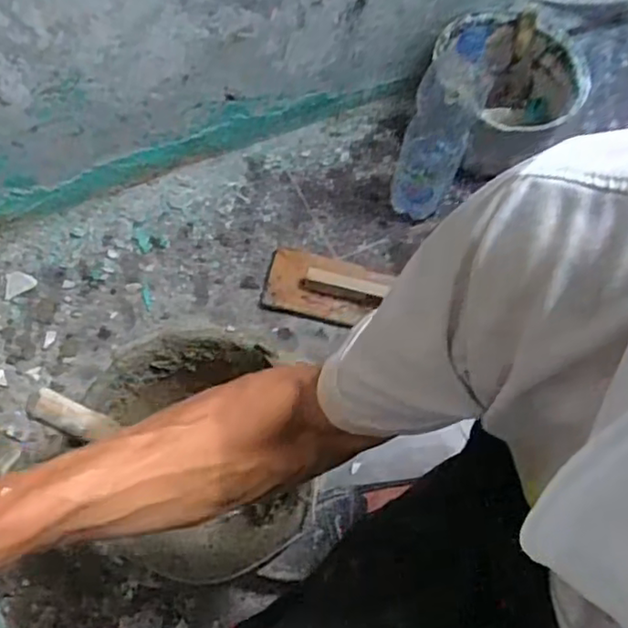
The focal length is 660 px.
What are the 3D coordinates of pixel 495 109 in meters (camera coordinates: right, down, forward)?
(0.306, -0.346, 1.108)

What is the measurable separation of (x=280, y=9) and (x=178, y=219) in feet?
1.108

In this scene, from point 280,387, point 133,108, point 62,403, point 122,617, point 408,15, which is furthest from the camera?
point 408,15

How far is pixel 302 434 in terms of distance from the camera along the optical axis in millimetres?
462

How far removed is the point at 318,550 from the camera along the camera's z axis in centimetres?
78.8

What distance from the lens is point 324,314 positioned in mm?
954

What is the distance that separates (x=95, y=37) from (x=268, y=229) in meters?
0.367

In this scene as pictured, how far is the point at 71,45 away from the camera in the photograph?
772 millimetres

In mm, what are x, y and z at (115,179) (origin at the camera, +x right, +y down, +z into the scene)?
(-301, -204, 996)

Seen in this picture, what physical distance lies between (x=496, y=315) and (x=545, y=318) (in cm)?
2.8

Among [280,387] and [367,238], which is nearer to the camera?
[280,387]

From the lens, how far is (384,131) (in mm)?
1113

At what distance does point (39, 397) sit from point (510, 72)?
0.869 meters

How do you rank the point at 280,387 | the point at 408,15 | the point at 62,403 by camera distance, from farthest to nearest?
the point at 408,15
the point at 62,403
the point at 280,387

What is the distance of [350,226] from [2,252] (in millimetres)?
523

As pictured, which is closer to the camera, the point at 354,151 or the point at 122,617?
the point at 122,617

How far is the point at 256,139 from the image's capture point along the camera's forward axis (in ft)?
3.461

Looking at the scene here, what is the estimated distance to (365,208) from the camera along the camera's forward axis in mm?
1041

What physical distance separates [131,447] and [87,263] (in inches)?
24.61

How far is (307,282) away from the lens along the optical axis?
0.952 meters

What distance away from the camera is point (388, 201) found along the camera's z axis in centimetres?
104.4

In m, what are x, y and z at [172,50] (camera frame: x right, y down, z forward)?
(-0.180, -0.336, 0.837)

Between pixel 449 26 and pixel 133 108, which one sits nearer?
pixel 133 108
